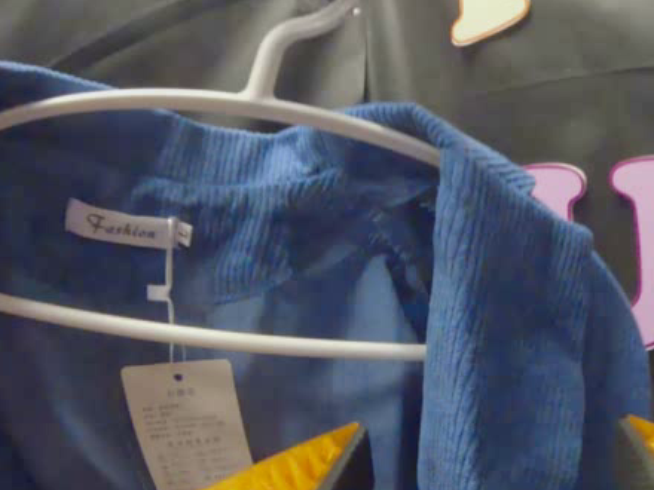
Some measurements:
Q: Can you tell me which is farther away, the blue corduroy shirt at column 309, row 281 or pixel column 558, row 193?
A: pixel column 558, row 193
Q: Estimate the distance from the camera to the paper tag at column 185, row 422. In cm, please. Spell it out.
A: sixteen centimetres
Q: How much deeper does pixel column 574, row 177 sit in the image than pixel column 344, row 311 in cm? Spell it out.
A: thirty-seven centimetres
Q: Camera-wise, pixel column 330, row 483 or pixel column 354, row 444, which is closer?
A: pixel column 330, row 483
